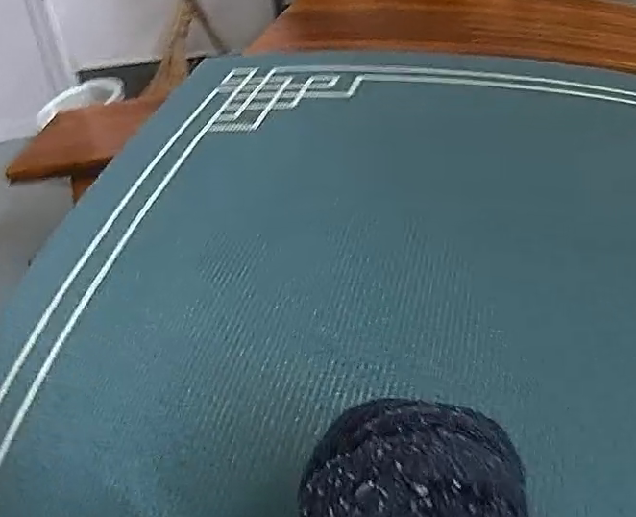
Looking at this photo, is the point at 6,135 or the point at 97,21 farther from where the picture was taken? the point at 6,135
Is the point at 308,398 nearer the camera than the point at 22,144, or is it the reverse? the point at 308,398
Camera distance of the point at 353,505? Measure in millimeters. 92 mm
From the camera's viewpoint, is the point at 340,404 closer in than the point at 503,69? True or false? true
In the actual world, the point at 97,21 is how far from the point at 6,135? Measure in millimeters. 624 mm
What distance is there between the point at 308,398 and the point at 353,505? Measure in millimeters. 73 mm
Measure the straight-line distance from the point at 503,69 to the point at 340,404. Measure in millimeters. 238 mm
